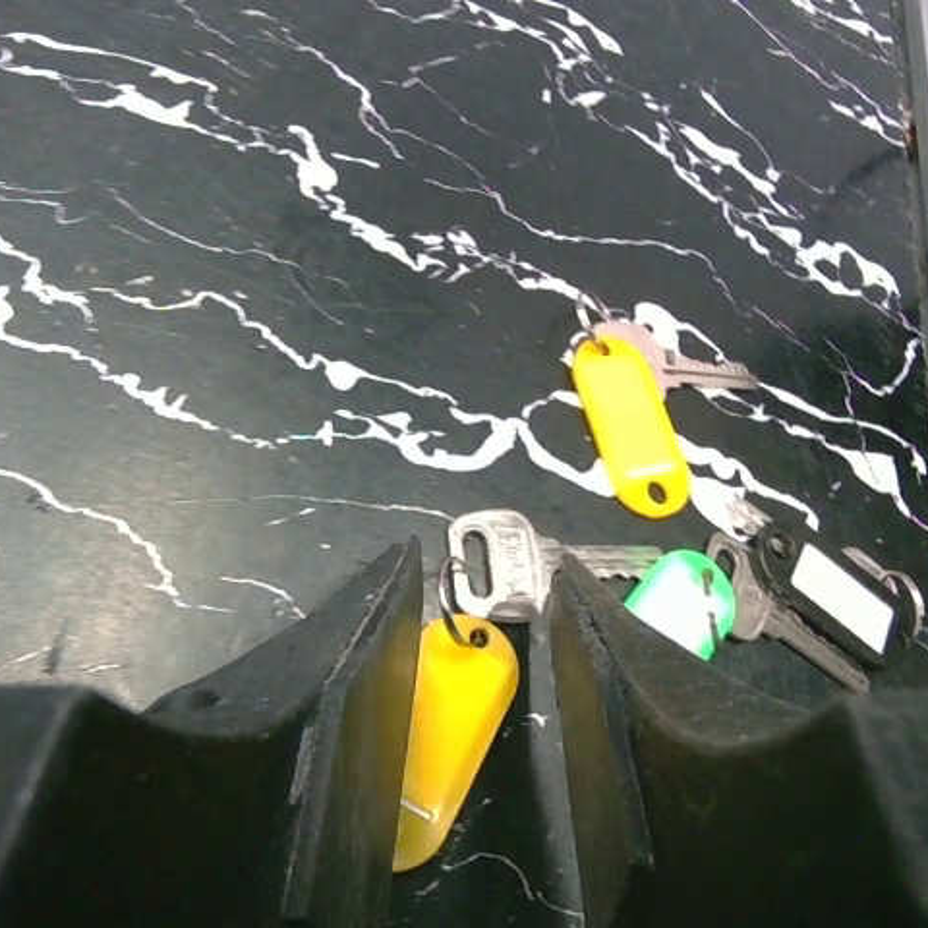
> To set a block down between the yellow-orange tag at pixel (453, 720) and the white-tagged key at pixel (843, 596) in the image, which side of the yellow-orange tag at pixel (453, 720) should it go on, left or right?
right
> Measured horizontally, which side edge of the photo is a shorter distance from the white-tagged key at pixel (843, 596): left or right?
right
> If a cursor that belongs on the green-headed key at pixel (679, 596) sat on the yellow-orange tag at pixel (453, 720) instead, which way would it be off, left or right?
left
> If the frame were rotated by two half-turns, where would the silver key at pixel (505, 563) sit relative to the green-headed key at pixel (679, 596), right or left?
left
